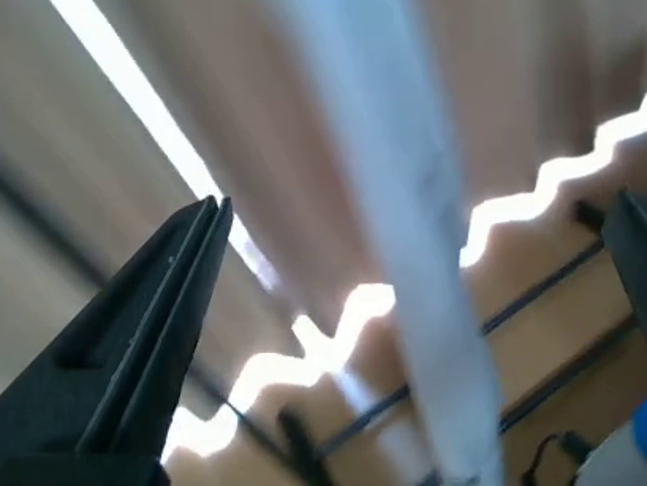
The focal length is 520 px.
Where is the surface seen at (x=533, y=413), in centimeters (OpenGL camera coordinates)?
(34.8, -28.2, -81.4)

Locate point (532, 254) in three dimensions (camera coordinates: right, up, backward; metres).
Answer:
(0.427, -0.022, -1.005)

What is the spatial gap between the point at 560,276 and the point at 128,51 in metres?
0.817

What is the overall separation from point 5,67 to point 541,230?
0.930 metres

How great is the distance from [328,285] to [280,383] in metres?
0.232

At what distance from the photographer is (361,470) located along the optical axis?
0.854 meters

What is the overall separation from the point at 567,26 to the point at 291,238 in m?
0.581

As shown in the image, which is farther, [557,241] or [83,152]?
[557,241]

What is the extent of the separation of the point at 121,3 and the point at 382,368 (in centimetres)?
71.1

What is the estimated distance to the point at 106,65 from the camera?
59.2 cm

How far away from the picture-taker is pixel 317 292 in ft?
3.068

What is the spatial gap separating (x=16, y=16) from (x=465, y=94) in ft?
1.976

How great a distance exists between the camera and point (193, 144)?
0.688m

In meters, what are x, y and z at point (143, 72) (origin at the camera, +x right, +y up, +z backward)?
(-0.207, 0.199, -0.612)

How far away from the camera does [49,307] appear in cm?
72.9

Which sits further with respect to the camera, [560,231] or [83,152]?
[560,231]

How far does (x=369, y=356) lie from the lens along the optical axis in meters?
0.987

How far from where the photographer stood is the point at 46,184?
0.638 metres

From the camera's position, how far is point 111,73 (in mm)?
599

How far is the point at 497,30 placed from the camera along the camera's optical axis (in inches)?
30.18
